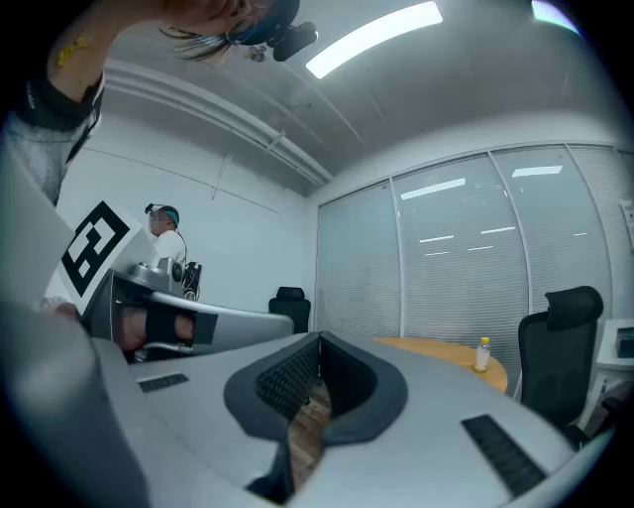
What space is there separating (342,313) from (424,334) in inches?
34.23

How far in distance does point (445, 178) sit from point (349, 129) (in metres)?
1.68

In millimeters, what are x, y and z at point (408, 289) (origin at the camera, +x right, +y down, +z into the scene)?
(822, 305, 1212)

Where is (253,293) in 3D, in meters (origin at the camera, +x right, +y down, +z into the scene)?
(-0.745, 0.432, 1.603)

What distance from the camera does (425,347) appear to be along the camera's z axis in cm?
83.9

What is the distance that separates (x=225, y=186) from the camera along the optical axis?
1.49 m

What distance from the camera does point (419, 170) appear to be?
1293 mm

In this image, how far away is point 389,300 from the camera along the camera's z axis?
1309 mm

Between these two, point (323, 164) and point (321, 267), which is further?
point (323, 164)

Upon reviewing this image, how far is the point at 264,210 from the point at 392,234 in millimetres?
1567

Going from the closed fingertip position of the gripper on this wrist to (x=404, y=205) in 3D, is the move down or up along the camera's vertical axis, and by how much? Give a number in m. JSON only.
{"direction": "up", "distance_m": 0.567}

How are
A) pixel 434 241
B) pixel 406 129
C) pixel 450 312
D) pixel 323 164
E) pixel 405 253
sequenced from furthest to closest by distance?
pixel 323 164
pixel 406 129
pixel 405 253
pixel 434 241
pixel 450 312

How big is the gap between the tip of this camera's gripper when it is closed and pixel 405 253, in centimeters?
145.5

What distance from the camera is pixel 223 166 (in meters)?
1.47

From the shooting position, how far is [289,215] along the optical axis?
2120 millimetres

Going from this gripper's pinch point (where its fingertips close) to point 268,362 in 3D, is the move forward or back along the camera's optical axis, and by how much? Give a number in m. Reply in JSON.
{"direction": "back", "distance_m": 0.045}

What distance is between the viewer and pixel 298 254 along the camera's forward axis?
7.032 feet

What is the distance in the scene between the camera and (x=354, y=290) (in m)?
1.59

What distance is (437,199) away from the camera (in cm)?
114.3

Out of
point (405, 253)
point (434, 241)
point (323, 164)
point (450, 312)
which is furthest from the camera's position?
point (323, 164)

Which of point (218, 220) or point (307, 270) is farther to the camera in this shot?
point (307, 270)

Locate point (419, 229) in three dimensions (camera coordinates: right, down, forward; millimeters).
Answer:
(958, -244, 1235)

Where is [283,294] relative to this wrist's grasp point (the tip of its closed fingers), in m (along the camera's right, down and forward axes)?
(-0.421, 0.431, 1.699)

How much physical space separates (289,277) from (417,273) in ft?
4.96

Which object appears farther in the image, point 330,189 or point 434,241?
point 330,189

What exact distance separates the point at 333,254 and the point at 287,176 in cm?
145.2

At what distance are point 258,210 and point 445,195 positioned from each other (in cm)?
207.4
